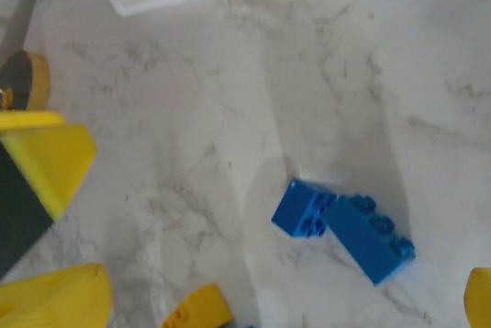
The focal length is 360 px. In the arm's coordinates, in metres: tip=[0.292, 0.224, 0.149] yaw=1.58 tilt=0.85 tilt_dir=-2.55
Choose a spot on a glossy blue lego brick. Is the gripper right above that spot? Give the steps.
Glossy blue lego brick: pixel (364, 231)
Spot straight below the gripper: (405, 262)
Error right in the image ≈ -0.019 m
Error up in the image ≈ 0.015 m
Image right, in the arm's axes = (cos(yaw), sin(yaw)) = (cos(1.58), sin(1.58)) = (-0.009, 1.000)
Image up, in the arm's axes = (-sin(yaw), cos(yaw)) = (-1.000, -0.009)
Move = error right × image right + error up × image up = -0.019 × (-0.009, 1.000) + 0.015 × (-1.000, -0.009) = (-0.015, -0.019) m
Goal = tip + move = (0.292, 0.224) + (-0.015, -0.019) = (0.277, 0.205) m
Length of the move = √((-0.015)² + (-0.019)²) = 0.024 m
Lined up (within 0.02 m)? 0.024 ≥ 0.02, so no
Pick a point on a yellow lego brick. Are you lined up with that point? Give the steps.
Yellow lego brick: pixel (204, 311)
Spot straight below the gripper: (405, 262)
Error right in the image ≈ -0.152 m
Error up in the image ≈ -0.042 m
Image right, in the arm's axes = (cos(yaw), sin(yaw)) = (cos(1.58), sin(1.58)) = (-0.009, 1.000)
Image up, in the arm's axes = (-sin(yaw), cos(yaw)) = (-1.000, -0.009)
Move = error right × image right + error up × image up = -0.152 × (-0.009, 1.000) + (-0.042) × (-1.000, -0.009) = (0.043, -0.152) m
Goal = tip + move = (0.292, 0.224) + (0.043, -0.152) = (0.335, 0.072) m
Length of the move = √(0.043² + (-0.152)²) = 0.158 m
Lined up (within 0.02 m)? 0.158 ≥ 0.02, so no
